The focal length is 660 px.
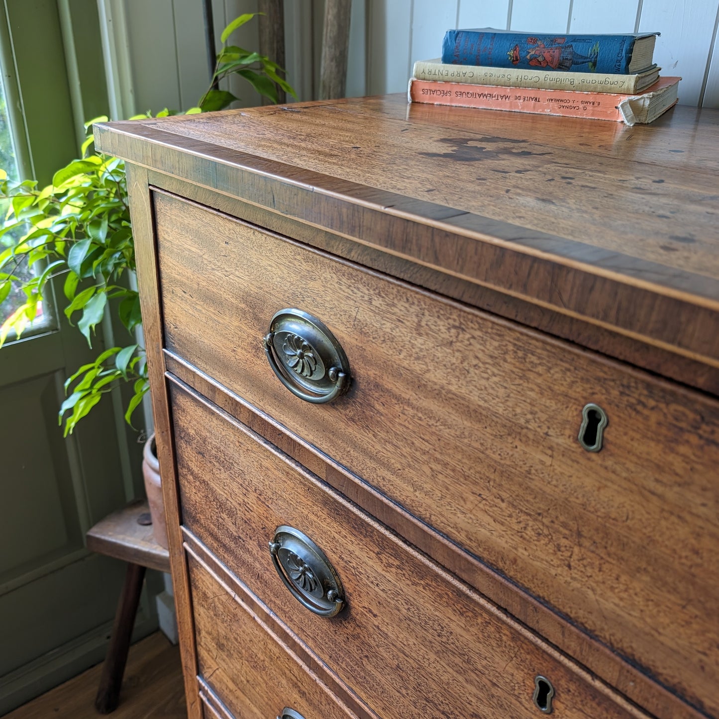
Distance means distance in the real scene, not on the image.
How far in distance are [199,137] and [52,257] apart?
76 centimetres

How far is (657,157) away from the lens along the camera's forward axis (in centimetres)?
54

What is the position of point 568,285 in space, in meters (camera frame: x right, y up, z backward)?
(0.10, 0.04, -0.32)

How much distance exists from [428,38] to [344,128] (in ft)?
1.54

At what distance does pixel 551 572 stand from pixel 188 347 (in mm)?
412

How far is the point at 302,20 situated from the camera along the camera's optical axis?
121cm

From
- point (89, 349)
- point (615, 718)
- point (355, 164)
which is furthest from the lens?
point (89, 349)

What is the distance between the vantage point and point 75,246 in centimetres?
94

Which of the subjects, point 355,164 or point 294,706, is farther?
point 294,706

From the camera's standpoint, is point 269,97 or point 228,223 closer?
point 228,223

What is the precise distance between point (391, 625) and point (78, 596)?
1.17 metres

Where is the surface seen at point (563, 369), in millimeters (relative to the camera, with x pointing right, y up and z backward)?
(109, -5, -351)

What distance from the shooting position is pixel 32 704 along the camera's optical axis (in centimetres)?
140

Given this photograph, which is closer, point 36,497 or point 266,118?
point 266,118

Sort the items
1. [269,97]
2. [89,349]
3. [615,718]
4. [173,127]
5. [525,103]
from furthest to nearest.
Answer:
[89,349] → [269,97] → [525,103] → [173,127] → [615,718]

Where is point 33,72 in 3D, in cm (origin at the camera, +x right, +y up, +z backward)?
(-54, 47, -108)

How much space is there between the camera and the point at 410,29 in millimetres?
1030

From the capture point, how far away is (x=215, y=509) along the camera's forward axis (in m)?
0.71

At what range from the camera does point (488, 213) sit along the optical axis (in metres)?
0.39

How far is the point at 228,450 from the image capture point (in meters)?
0.65

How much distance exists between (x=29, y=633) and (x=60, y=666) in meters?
0.12

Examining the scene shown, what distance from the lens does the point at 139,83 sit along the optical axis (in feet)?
3.63
